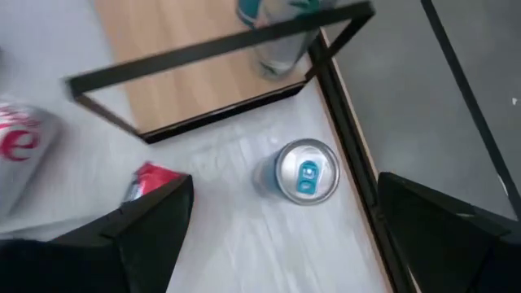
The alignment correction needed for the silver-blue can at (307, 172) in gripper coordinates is 0.026 metres right and 0.034 metres down.
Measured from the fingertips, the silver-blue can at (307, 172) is 0.096 metres away.
